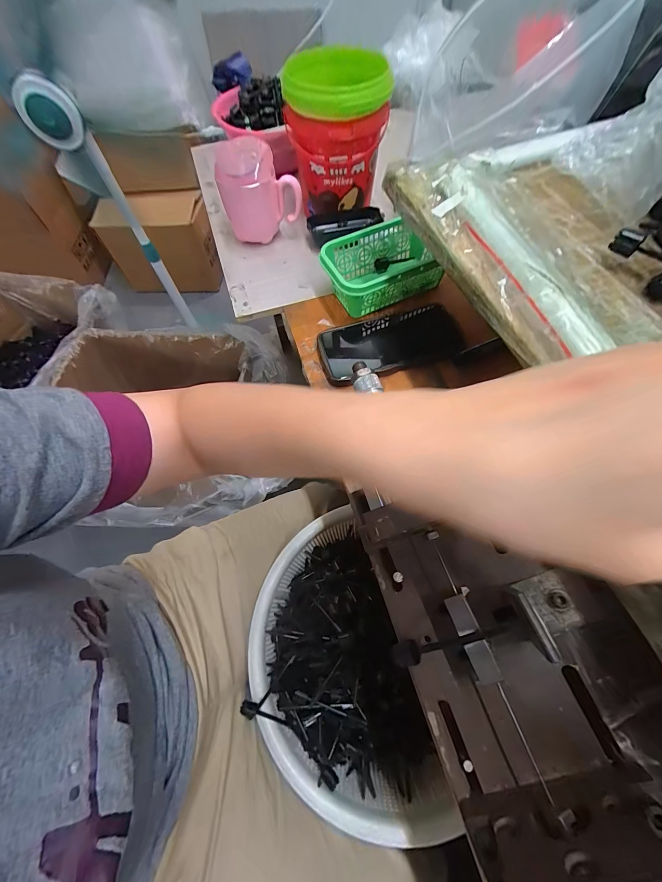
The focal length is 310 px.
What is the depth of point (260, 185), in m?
0.41
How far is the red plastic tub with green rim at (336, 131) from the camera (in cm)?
44.9
